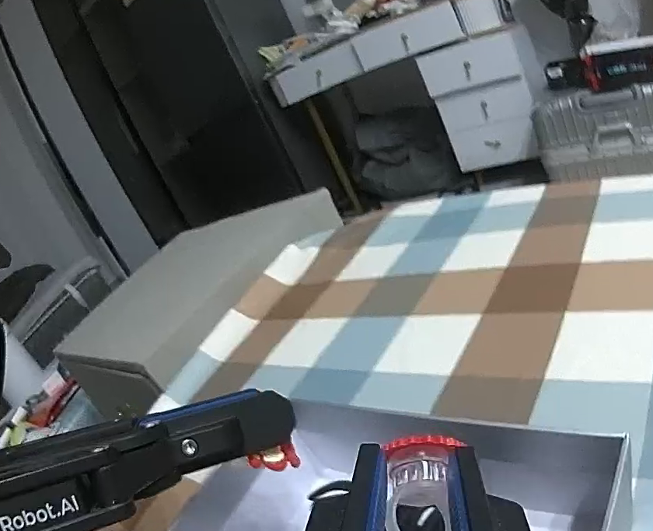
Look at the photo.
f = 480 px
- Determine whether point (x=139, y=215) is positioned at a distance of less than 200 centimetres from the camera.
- No
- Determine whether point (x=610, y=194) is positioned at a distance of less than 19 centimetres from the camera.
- No
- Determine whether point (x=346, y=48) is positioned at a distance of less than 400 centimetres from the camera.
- Yes
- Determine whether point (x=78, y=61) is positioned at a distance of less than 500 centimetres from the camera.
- Yes
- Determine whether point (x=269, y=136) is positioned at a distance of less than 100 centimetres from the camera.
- No
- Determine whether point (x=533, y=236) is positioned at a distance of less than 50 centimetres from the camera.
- Yes
